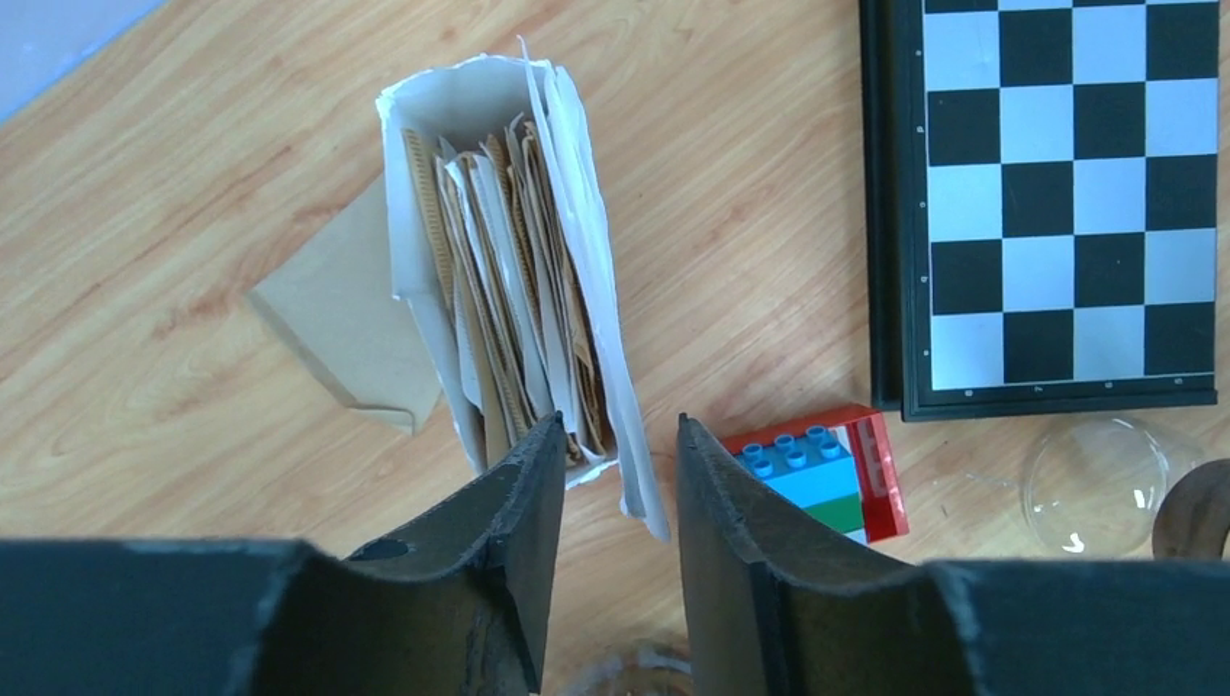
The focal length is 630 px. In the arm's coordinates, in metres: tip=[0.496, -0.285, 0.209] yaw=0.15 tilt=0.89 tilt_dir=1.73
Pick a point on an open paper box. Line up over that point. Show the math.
Open paper box: pixel (499, 261)
Going straight down, the gripper lands at: (621, 407)
Error right in the image ≈ -0.043 m
Error up in the image ≈ 0.048 m
Image right, in the arm's axes = (cos(yaw), sin(yaw)) = (cos(0.15), sin(0.15)) = (0.989, 0.149)
Image up, in the arm's axes = (-sin(yaw), cos(yaw)) = (-0.149, 0.989)
Move = error right · image right + error up · image up = -0.043 · (0.989, 0.149) + 0.048 · (-0.149, 0.989) = (-0.050, 0.041) m
Goal = tip + move = (0.496, -0.285) + (-0.050, 0.041) = (0.446, -0.244) m
Distance to move = √((-0.050)² + 0.041²) = 0.065 m
Lined up before moving (within 0.02 m)? 0.065 ≥ 0.02, so no
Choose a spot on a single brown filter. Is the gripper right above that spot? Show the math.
Single brown filter: pixel (341, 311)
Going straight down, the gripper lands at: (621, 407)
Error right in the image ≈ -0.149 m
Error up in the image ≈ 0.037 m
Image right, in the arm's axes = (cos(yaw), sin(yaw)) = (cos(0.15), sin(0.15)) = (0.989, 0.149)
Image up, in the arm's axes = (-sin(yaw), cos(yaw)) = (-0.149, 0.989)
Move = error right · image right + error up · image up = -0.149 · (0.989, 0.149) + 0.037 · (-0.149, 0.989) = (-0.153, 0.014) m
Goal = tip + move = (0.496, -0.285) + (-0.153, 0.014) = (0.343, -0.271) m
Distance to move = √((-0.153)² + 0.014²) = 0.154 m
Lined up (within 0.02 m)? 0.154 ≥ 0.02, so no
